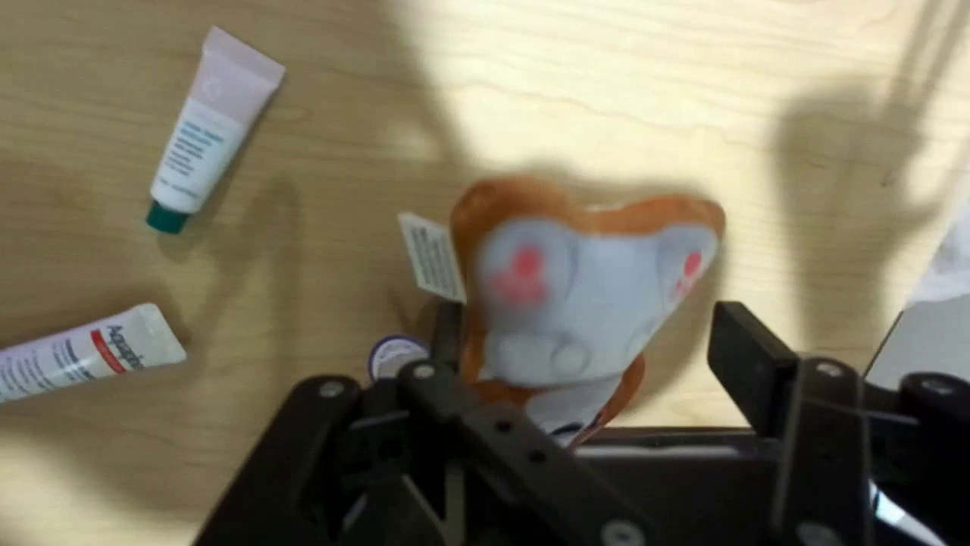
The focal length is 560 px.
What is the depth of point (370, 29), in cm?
19.2
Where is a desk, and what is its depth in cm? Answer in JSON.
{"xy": [576, 91], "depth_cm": 21.8}
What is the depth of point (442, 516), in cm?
10.5
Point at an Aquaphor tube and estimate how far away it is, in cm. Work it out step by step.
Position in the image: (92, 352)
Edges: (81, 326), (93, 379)
Size in pixels = sqrt((93 - 81)^2 + (379 - 326)^2) = 54 px
Real size: about 2.1 cm
Depth = focal length * real size / size in pixels = 560 * 2.1 / 54 = 21.8 cm
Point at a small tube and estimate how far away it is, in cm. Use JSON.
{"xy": [205, 136], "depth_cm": 18.6}
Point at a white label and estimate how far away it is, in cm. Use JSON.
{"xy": [432, 255], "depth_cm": 22.6}
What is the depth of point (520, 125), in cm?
21.9
